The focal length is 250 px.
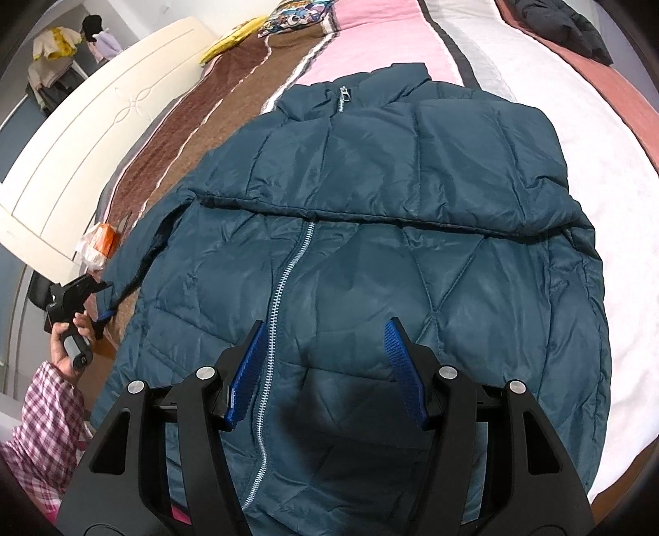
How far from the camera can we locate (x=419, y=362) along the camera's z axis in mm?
83

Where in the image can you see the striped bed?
(576, 136)

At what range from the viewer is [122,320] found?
352 mm

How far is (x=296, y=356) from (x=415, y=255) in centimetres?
11.6

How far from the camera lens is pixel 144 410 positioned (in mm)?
51

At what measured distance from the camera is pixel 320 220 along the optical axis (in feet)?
0.76

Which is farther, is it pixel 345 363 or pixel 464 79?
pixel 464 79

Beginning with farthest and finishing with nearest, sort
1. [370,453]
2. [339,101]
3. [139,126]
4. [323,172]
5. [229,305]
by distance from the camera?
[139,126]
[339,101]
[323,172]
[229,305]
[370,453]

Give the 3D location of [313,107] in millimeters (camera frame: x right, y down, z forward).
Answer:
(-18, -218, 300)

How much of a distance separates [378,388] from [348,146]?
233mm

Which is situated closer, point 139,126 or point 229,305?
point 229,305

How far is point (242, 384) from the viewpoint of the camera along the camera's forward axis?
0.254ft

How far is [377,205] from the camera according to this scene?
0.20m

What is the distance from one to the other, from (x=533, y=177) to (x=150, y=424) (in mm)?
269

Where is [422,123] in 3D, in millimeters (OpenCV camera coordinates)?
(103, -152, 225)

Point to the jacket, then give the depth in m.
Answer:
[370,255], 0.188 m

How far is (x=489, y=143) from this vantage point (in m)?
0.18

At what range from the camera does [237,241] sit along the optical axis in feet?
0.81

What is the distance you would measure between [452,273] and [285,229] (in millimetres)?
153
